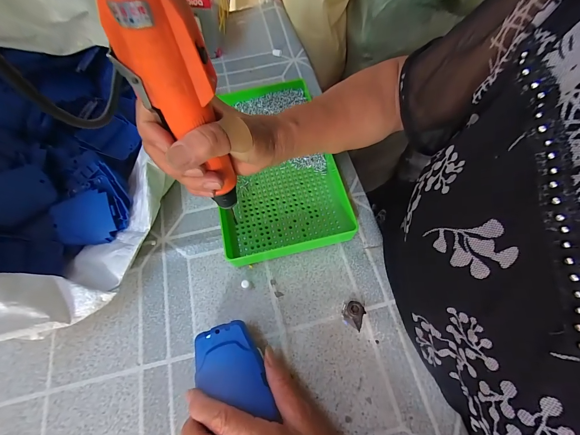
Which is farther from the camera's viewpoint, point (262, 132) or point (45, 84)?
point (45, 84)

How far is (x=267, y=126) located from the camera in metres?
0.23

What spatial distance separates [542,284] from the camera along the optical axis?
0.16m

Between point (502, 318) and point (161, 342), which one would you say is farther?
point (161, 342)

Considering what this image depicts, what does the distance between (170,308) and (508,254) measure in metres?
0.30

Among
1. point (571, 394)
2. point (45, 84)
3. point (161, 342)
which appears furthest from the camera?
point (45, 84)

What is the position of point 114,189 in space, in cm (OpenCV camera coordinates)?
(-19.4, -3.1, 30.4)

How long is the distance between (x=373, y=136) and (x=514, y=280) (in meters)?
0.22

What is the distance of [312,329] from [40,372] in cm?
27.1

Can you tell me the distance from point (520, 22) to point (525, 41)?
20mm

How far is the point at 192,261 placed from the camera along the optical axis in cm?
32.3

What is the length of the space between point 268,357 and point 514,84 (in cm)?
27.5

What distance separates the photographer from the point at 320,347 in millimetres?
279

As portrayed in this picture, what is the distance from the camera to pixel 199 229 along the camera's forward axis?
0.34 metres

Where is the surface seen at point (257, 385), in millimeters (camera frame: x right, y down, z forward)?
(-28, 146, 239)

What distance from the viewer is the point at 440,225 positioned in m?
0.21

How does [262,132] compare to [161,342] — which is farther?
[161,342]

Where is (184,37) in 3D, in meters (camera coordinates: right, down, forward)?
(-0.055, -0.093, 0.142)

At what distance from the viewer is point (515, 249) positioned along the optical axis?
0.550 ft

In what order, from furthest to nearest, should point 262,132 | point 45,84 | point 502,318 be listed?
point 45,84
point 262,132
point 502,318

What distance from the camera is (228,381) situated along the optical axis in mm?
241

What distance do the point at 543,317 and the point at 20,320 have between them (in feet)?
1.24

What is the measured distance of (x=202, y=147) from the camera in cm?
18.2
